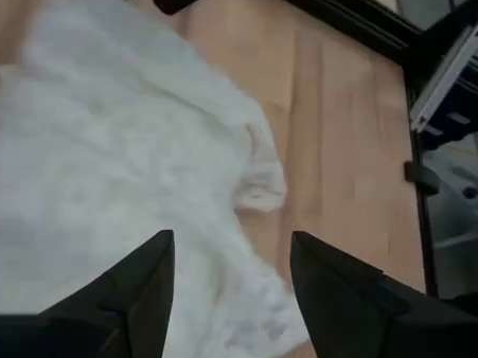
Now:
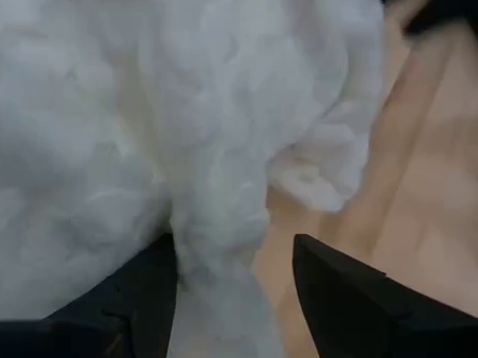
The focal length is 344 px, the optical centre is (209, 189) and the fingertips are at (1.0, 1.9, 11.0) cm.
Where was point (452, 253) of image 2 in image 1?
[379, 186]
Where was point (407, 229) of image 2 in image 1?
[340, 186]
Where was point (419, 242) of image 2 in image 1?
[352, 190]
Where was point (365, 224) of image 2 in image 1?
[309, 197]
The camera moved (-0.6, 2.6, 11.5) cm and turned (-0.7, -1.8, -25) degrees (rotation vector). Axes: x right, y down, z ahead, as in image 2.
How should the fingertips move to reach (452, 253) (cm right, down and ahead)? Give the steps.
Match in image 1: (379, 186)
Lens distortion: small
Corrected for the turn = (379, 186) rotated by (0.7, 1.8, 25) degrees = (378, 257)
Parallax in x = 378 - 452 = -74 px
Pixels from centre = 378 - 209 = 169 px
Depth = (focal length * move right - pixels from centre * move ahead) / parallax = (344 * (-0.6) - 169 * 11.5) / (-74) = (-206.4 - 1943.5) / (-74) = -2149.9 / (-74) = 29.1 cm
Right of the camera: about 20.8 cm
Down from the camera: about 5.5 cm
From the fingertips = (right, down, depth) - fingertips = (20.8, 5.5, 29.1) - (1.0, 1.9, 11.0) = (19.8, 3.6, 18.1) cm
If I closed now, would that point be between the fingertips? no
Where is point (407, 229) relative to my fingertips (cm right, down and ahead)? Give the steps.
Match in image 1: (340, 186)
Lens distortion: small
Corrected for the turn = (340, 186) rotated by (0.7, 1.8, 25) degrees = (342, 240)
Parallax in x = 342 - 407 = -65 px
Pixels from centre = 342 - 209 = 133 px
Depth = (focal length * move right - pixels from centre * move ahead) / parallax = (344 * (-0.6) - 133 * 11.5) / (-65) = (-206.4 - 1529.5) / (-65) = -1735.9 / (-65) = 26.7 cm
Right of the camera: about 15.5 cm
Down from the camera: about 3.1 cm
From the fingertips = (right, down, depth) - fingertips = (15.5, 3.1, 26.7) - (1.0, 1.9, 11.0) = (14.5, 1.2, 15.7) cm
If I closed now, would that point be between the fingertips? no
